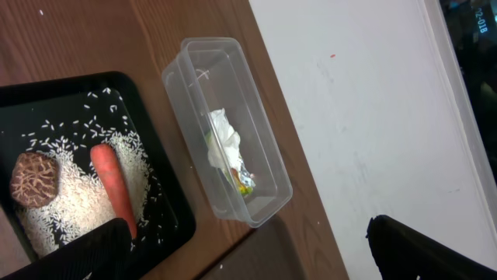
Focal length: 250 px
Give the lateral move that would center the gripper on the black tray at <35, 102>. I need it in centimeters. left: 27 centimeters
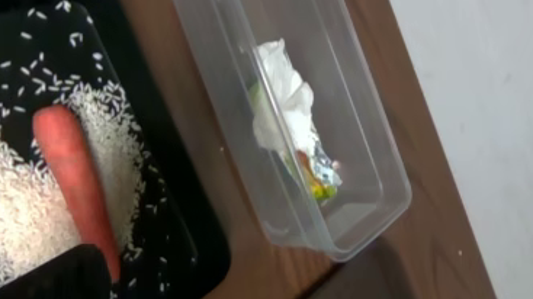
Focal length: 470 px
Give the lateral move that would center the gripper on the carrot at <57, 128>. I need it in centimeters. left: 20 centimeters
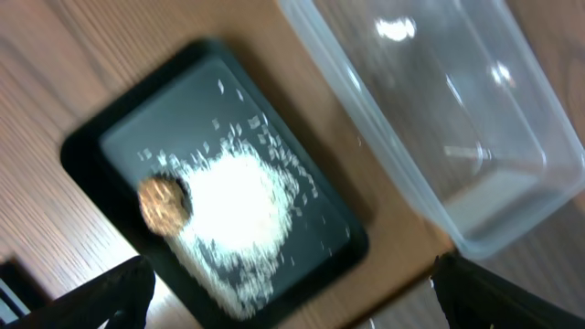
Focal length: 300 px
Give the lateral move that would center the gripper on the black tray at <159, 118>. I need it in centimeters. left: 14 centimeters
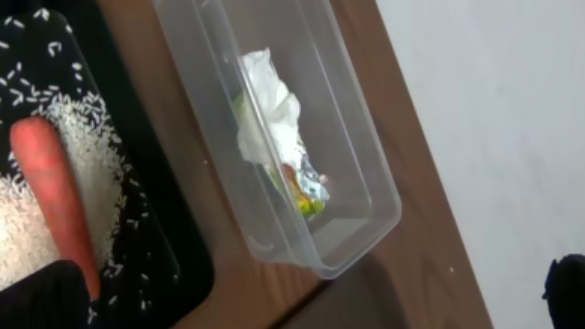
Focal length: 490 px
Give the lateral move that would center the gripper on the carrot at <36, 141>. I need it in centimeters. left: 20 centimeters
